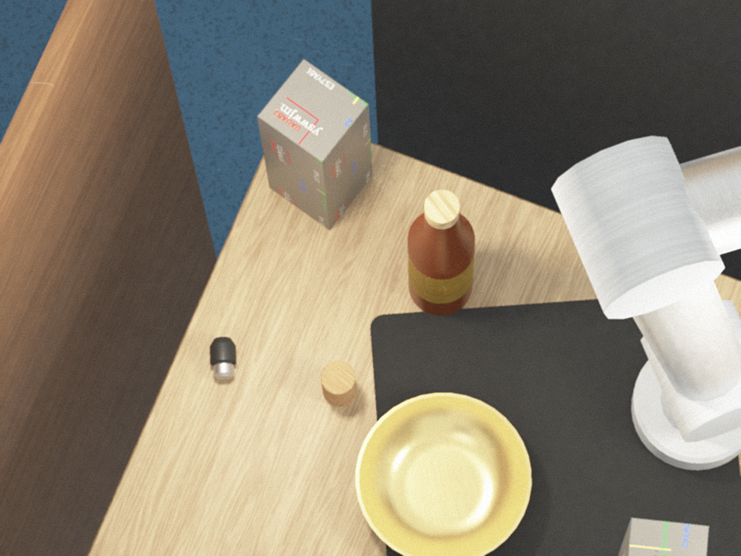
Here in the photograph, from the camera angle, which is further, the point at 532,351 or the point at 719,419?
the point at 532,351

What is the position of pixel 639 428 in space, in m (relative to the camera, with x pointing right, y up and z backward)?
(0.244, -0.136, -2.496)

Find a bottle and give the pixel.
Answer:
(441, 255)

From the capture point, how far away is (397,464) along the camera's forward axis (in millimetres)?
2510

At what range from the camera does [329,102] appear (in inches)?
95.07

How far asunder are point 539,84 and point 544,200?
0.37 meters

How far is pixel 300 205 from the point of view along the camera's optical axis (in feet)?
8.46

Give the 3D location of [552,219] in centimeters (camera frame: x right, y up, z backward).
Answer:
(17.1, 5.5, -258.4)

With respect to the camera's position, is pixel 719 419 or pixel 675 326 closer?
pixel 675 326

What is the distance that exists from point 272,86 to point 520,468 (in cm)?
122.0

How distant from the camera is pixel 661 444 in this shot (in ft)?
8.14

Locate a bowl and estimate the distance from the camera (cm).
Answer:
[443,477], 250.7 cm

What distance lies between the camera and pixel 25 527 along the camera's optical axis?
2.81 m

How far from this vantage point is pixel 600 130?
3.02 meters

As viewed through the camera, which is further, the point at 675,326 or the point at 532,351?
the point at 532,351

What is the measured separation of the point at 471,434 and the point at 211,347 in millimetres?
253

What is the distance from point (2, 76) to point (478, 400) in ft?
4.30

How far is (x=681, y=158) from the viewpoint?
3008mm

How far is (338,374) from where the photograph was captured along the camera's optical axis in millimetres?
2495
